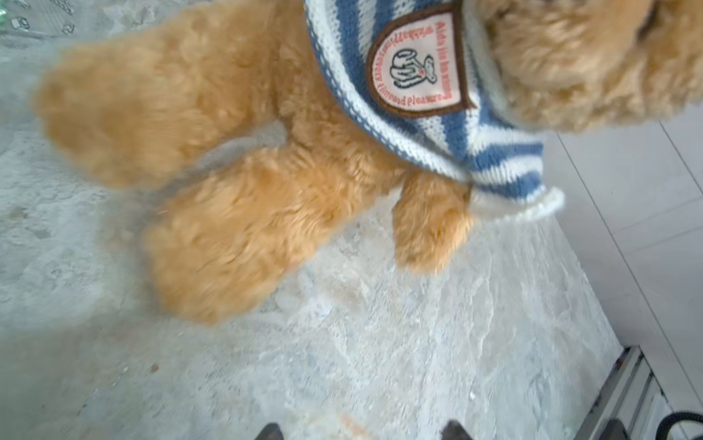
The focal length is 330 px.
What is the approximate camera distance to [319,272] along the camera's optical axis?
0.814ft

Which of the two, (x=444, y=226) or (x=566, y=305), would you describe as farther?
(x=566, y=305)

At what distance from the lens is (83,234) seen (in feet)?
0.582

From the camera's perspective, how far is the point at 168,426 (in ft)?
0.522

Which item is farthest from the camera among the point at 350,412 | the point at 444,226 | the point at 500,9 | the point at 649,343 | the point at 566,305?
the point at 649,343

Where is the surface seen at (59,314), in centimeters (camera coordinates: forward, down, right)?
(15.7, 4.2, -13.7)

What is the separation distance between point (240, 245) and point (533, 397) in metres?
0.348

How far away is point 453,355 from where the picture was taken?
289mm

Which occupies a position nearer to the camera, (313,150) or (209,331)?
(313,150)

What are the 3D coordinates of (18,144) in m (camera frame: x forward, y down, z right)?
(0.180, -0.036, -0.171)

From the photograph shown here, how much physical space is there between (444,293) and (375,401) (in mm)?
129

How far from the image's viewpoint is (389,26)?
0.335ft

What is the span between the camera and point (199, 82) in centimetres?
13.2

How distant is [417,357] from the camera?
0.869ft

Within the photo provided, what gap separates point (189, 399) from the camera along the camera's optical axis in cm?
16.9

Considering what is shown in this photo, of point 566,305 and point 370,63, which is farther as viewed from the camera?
point 566,305

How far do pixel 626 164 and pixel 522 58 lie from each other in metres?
0.613

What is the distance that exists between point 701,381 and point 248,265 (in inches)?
28.56

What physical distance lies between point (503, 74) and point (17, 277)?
0.214 m

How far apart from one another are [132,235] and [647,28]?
0.229 metres

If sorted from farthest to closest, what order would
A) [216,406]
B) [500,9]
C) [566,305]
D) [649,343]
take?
[649,343], [566,305], [216,406], [500,9]

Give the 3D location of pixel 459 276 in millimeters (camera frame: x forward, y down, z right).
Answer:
(343, 57, 114)

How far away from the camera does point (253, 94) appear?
0.140 m
